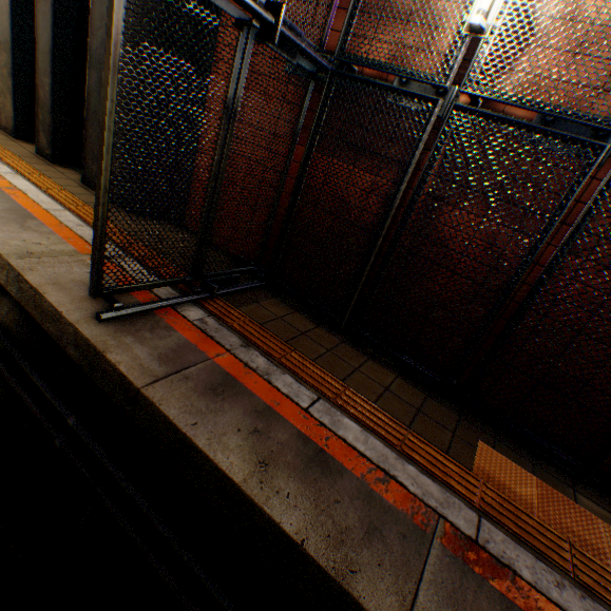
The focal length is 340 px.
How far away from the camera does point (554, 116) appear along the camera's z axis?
2.49 m

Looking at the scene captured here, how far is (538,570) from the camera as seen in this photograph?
2.04 meters

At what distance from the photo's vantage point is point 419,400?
3.27 meters

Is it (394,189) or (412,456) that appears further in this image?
(394,189)

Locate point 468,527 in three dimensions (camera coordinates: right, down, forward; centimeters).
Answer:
(106, 144, 215)

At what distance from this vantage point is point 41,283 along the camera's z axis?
2973 millimetres

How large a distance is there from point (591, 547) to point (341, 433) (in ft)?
6.31

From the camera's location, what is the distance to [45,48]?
5.42 metres

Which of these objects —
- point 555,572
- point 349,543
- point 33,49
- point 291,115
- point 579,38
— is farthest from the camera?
point 33,49

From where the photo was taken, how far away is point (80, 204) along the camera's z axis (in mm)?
4792

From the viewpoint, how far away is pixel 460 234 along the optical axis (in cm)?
301

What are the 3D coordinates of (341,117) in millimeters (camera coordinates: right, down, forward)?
(361, -1873, 3397)

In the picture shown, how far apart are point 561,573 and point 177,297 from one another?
360 cm

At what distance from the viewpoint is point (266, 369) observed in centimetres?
291

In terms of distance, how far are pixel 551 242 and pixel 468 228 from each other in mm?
682

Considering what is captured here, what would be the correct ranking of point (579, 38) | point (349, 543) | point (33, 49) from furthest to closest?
point (33, 49) > point (579, 38) > point (349, 543)

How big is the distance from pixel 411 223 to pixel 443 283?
0.65 meters

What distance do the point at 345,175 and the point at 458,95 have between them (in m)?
1.19

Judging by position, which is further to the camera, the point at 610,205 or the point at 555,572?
the point at 610,205

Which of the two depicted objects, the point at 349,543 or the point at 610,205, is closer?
the point at 349,543

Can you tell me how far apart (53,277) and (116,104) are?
1.71 meters

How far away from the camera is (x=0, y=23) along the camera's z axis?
6055 millimetres

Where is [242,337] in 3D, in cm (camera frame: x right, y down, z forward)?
(-60, 31, 323)
